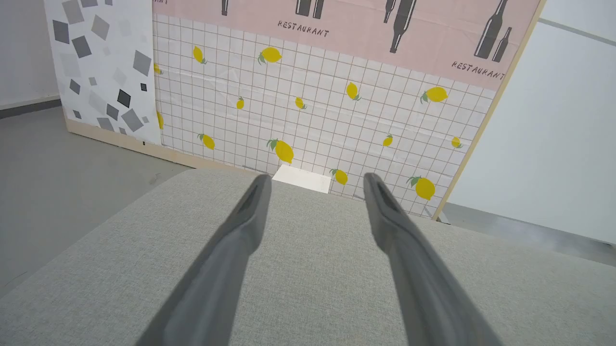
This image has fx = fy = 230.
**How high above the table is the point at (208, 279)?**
185 mm

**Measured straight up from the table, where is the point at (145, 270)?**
0 mm

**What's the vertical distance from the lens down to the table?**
242 mm

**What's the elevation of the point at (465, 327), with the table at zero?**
195 mm

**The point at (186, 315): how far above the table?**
185 mm

